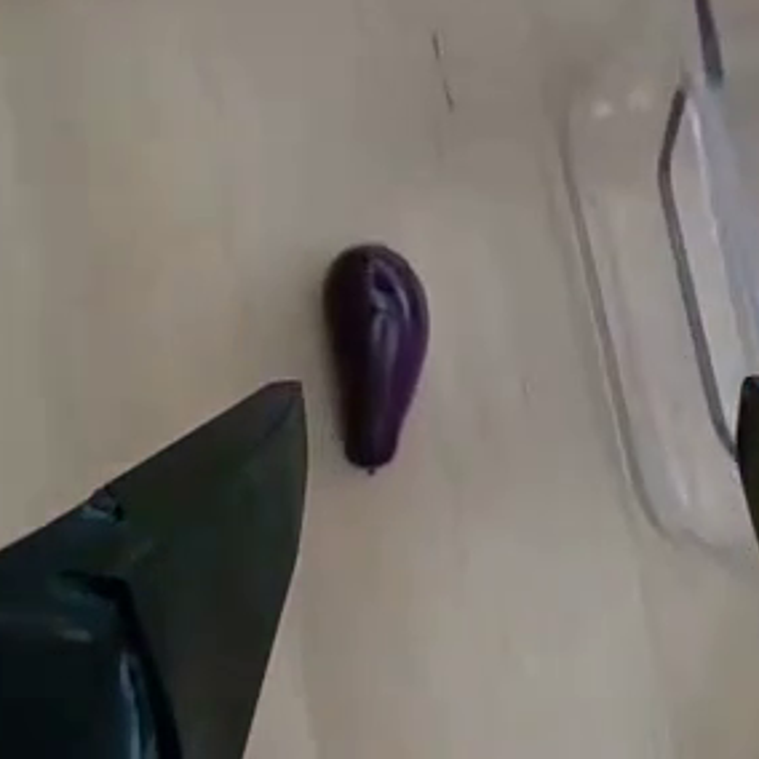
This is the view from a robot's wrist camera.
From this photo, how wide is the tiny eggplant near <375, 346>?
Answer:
2.4 cm
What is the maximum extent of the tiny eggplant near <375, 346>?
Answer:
5.4 cm
